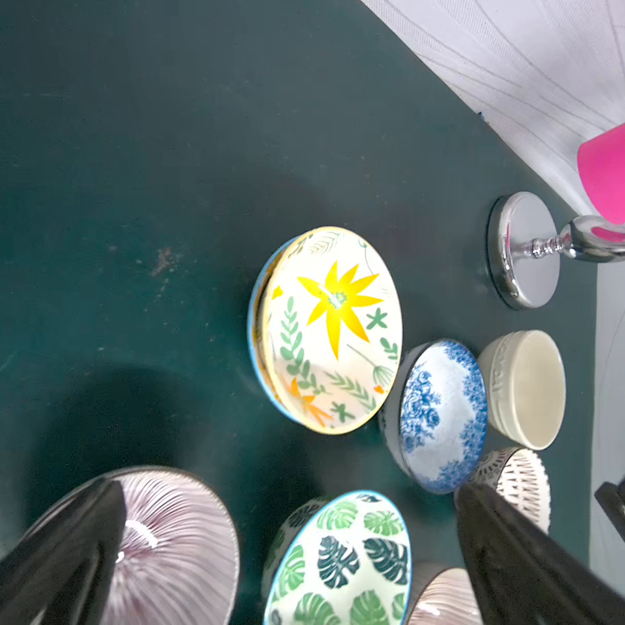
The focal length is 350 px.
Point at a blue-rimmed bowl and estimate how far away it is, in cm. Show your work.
Pixel: (433, 415)
Edge pixels: (411, 477), (468, 350)
Size in pixels = √((468 - 411)² + (477 - 350)²) = 139 px
Physical size ≈ 11.2 cm
Distance from the camera = focal length · physical size / size in pixels = 350 · 11.2 / 139 = 28.2 cm
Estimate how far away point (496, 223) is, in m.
0.44
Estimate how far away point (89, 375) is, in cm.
20.7
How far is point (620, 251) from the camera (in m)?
0.38
